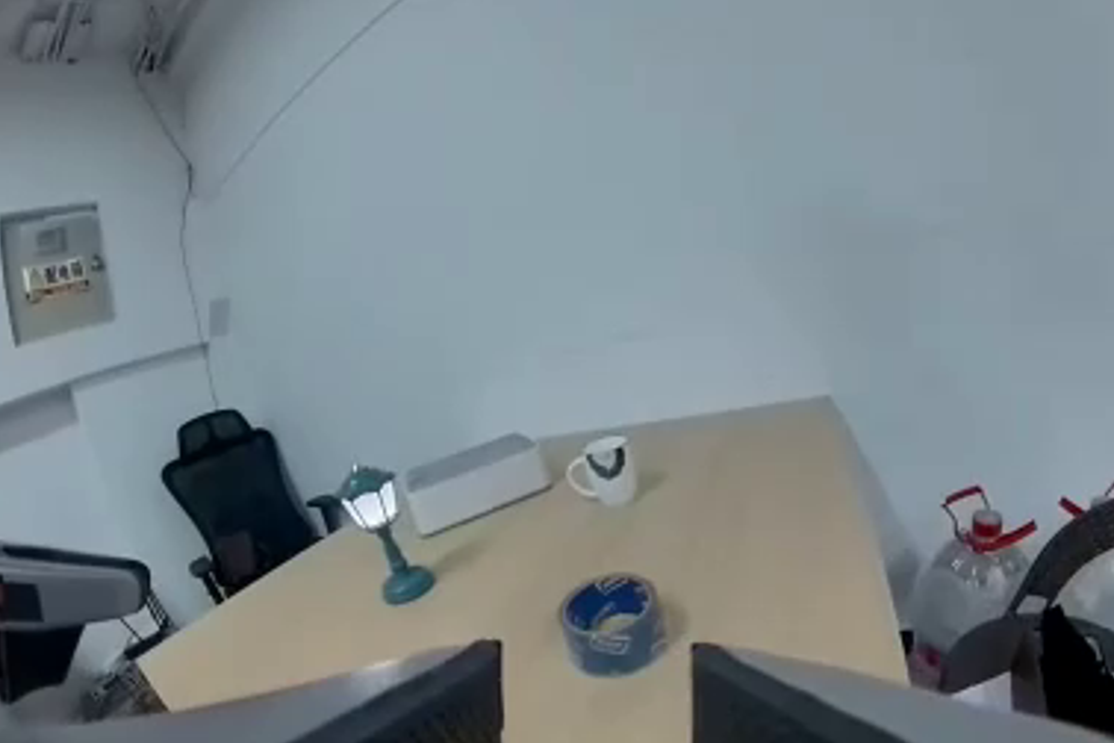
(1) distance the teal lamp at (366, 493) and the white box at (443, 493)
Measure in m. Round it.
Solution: 0.23 metres.
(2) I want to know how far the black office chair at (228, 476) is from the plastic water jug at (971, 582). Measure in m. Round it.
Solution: 2.46 metres.
